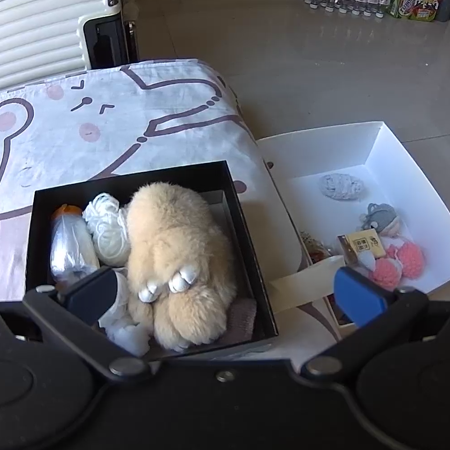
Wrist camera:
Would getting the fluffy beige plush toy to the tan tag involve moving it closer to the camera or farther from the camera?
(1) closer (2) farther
2
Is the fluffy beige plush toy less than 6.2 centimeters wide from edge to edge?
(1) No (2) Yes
1
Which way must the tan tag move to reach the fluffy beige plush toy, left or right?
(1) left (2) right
1
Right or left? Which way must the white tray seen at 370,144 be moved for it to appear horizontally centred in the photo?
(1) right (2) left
2
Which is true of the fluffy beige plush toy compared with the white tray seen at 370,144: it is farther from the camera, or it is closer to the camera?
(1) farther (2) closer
2
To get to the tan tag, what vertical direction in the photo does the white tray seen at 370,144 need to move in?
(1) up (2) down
2
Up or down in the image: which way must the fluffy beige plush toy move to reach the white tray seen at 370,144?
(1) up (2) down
1
